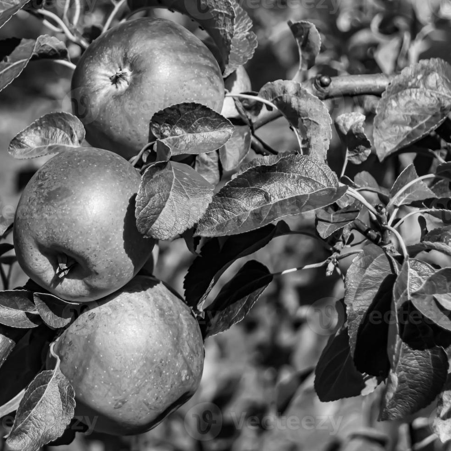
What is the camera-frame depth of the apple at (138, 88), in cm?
76.6
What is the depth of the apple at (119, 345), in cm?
74.7
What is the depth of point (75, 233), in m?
0.735
